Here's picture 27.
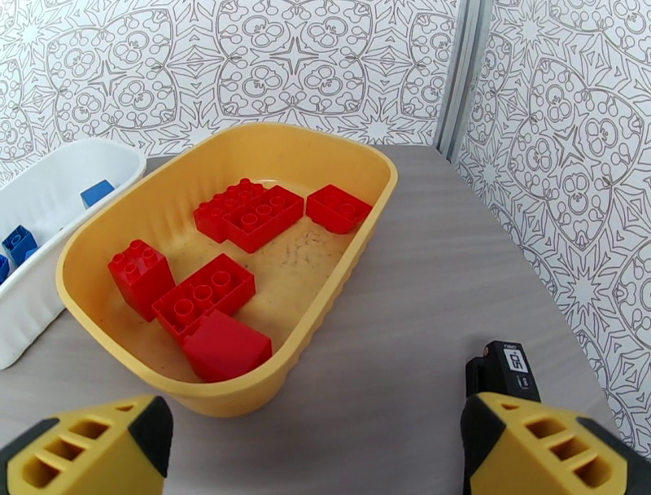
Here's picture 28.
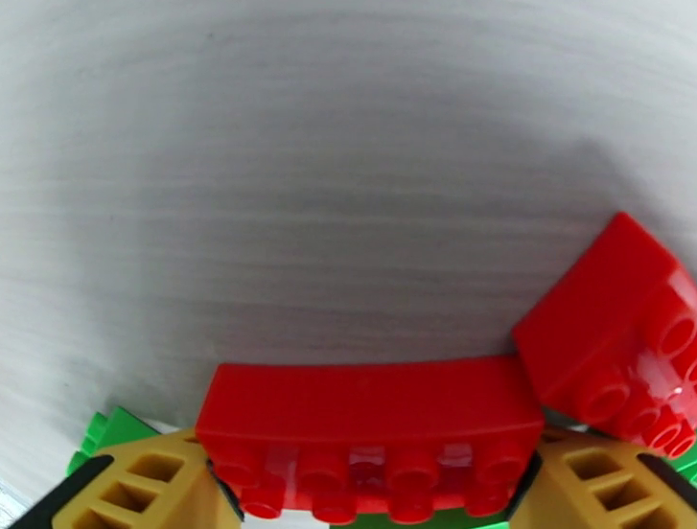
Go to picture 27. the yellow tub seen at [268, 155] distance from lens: 319 mm
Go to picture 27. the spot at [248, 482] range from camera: 145 mm
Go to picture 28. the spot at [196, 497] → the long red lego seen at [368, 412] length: 38 mm
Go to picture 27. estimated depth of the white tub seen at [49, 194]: 270 mm
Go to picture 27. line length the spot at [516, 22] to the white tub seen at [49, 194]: 578 mm
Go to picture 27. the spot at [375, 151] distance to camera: 269 mm
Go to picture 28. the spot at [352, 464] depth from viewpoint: 66 mm
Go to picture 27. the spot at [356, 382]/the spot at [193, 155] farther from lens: the spot at [193, 155]
